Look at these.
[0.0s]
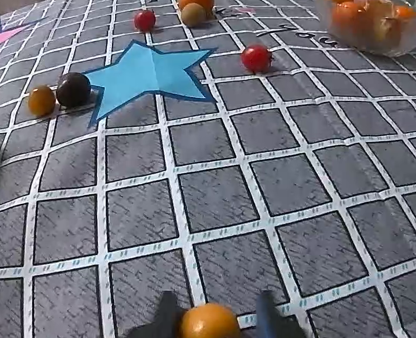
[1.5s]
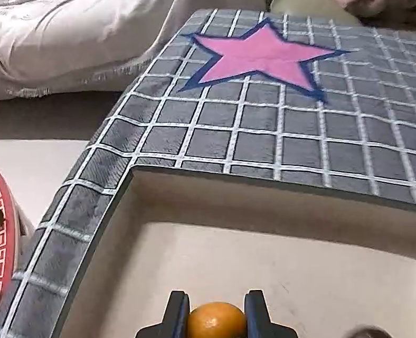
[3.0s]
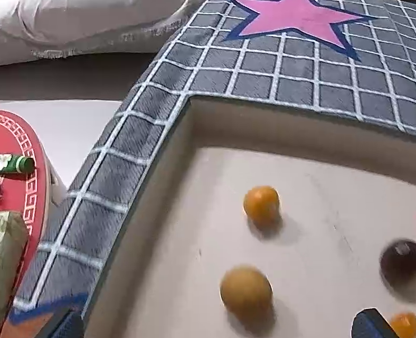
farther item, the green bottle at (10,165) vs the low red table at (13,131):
low red table
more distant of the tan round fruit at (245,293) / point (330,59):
point (330,59)
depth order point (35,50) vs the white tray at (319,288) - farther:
point (35,50)
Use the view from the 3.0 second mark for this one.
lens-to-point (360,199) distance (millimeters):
204
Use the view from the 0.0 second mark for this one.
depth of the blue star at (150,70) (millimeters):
251
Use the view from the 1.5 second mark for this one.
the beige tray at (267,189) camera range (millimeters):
201
